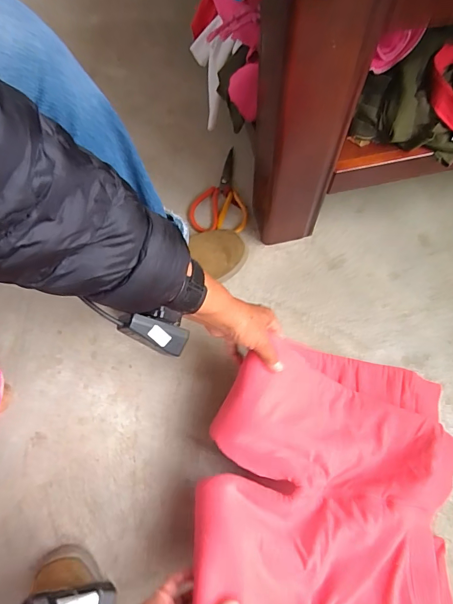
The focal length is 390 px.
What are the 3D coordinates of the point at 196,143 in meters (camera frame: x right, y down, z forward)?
(-0.060, -0.328, 0.787)

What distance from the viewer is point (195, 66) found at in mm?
797

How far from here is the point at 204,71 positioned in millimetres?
777

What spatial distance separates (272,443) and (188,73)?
2.467 ft

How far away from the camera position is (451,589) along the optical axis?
1.770ft

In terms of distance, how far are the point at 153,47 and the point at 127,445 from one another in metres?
0.85

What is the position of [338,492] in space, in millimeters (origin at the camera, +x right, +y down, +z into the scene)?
(157, 263, 541)

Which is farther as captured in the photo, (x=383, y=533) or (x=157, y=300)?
(x=383, y=533)

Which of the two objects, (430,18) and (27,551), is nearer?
(430,18)

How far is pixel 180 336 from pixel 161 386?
0.840 feet

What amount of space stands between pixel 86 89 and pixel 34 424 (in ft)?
1.67

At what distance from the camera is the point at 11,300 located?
27.72 inches

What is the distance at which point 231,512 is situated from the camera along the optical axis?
0.48m

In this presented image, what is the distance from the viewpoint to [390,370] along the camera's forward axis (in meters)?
0.62

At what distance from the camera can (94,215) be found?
294 mm

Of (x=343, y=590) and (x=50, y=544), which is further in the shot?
(x=50, y=544)

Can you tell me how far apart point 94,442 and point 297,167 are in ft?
1.67

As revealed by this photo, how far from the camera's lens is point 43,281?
1.018 ft

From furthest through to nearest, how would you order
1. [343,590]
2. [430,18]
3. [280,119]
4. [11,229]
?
[343,590]
[280,119]
[430,18]
[11,229]

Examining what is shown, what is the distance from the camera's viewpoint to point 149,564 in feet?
1.85

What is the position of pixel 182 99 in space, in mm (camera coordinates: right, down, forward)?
(-92, -440, 824)

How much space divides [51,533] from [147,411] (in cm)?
20.0

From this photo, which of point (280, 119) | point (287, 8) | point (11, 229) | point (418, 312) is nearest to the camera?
point (11, 229)
